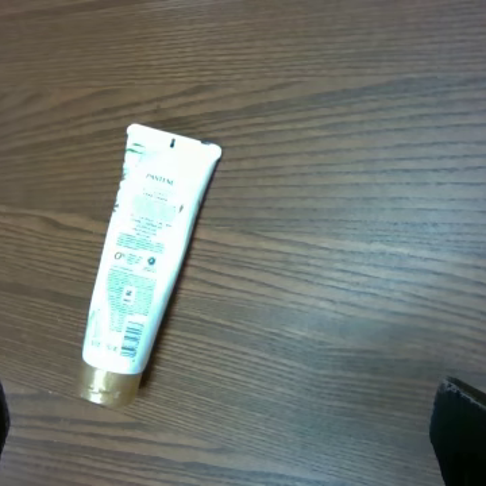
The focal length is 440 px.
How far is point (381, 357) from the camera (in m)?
0.294
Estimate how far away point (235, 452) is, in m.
0.324
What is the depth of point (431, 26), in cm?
30.6
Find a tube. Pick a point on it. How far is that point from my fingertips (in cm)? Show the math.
Where the fingertips would meet: at (216, 401), depth ≈ 9.5 cm
Tube: at (169, 166), depth ≈ 34.6 cm
Ahead = object depth - fingertip depth = 34.6 - 9.5 = 25.1 cm
Right of the fingertips ≈ -3.8 cm
Down from the fingertips ≈ -9.3 cm
Straight-line distance = √(ahead² + right² + down²) = √(25.1² + (-3.8)² + (-9.3)²) = 27.0 cm
